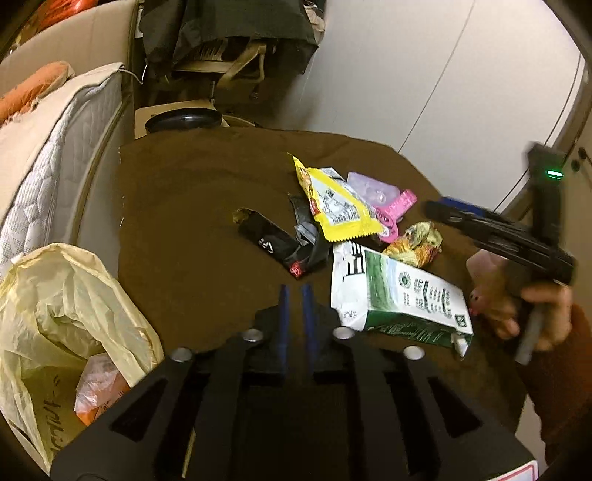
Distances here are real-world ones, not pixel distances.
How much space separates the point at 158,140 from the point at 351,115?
871 millimetres

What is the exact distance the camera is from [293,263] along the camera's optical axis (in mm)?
164

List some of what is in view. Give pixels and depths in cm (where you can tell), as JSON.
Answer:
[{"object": "yellow bag", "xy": [56, 315]}, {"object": "brown cloth-covered table", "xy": [207, 207], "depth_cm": 18.2}]

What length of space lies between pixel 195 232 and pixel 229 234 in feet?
0.090

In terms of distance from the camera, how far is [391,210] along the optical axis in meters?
0.246

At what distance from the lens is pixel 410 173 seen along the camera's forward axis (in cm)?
41.8

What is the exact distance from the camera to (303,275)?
170 mm

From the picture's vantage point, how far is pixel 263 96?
4.651 feet

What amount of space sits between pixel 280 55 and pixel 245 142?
746 mm

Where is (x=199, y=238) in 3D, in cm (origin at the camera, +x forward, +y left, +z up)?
(16.2, 7.1, -0.1)

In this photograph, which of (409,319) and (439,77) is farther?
(439,77)

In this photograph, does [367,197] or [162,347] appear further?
[367,197]

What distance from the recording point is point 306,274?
6.74 inches

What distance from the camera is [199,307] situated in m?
0.131

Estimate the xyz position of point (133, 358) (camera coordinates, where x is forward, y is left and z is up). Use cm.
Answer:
(10.4, 10.3, -7.9)

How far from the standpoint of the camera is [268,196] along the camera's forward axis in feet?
0.705

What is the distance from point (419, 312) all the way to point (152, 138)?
12.59 inches

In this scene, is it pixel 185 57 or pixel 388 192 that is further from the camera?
pixel 185 57
